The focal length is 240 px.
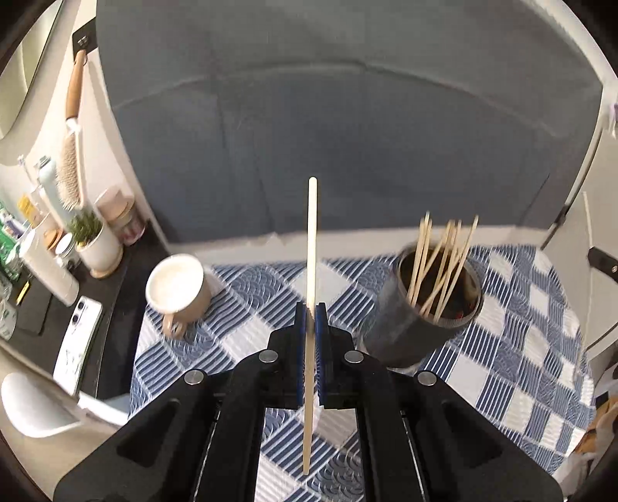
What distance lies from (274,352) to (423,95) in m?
0.373

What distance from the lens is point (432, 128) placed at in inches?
12.00

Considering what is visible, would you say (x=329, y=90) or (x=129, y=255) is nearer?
(x=329, y=90)

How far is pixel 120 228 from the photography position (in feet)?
1.083

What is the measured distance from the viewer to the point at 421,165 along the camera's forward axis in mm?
361

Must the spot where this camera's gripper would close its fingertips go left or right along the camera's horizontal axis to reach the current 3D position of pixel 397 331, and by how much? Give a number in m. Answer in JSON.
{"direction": "right", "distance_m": 0.092}

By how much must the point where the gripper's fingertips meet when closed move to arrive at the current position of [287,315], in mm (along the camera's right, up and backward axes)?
(-31, -64, -227)

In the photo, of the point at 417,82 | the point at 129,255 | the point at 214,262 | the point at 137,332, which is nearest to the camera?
the point at 417,82

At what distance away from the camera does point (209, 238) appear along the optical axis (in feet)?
1.492

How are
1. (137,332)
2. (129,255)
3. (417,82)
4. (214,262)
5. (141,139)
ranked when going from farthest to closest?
(214,262) → (129,255) → (137,332) → (141,139) → (417,82)

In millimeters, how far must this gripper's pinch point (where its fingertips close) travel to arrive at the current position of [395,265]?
127

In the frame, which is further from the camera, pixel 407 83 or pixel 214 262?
pixel 214 262

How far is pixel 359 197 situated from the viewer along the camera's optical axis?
0.409m

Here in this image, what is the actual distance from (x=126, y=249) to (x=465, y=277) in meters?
0.531

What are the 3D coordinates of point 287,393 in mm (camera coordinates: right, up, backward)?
(-6, -44, -64)

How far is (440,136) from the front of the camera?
31.7cm

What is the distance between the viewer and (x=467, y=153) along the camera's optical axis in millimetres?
339

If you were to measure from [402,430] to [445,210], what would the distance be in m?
0.508

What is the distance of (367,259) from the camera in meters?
0.434

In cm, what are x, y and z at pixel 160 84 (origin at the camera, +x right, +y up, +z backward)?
(-20.6, 23.4, -22.1)

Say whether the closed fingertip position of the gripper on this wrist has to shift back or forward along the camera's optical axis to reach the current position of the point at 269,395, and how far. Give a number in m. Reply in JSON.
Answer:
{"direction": "back", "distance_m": 0.067}

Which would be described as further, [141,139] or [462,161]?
[462,161]

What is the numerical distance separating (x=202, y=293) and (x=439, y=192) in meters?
0.459

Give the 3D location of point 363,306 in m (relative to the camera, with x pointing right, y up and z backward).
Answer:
(0.090, -0.088, -0.371)

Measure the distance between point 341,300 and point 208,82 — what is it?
384 millimetres

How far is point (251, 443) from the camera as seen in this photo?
0.137 ft

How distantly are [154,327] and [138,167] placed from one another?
27.5 centimetres
